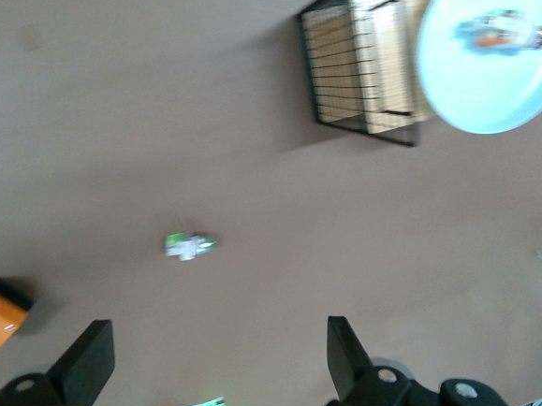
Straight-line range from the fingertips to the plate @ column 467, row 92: 382 mm.
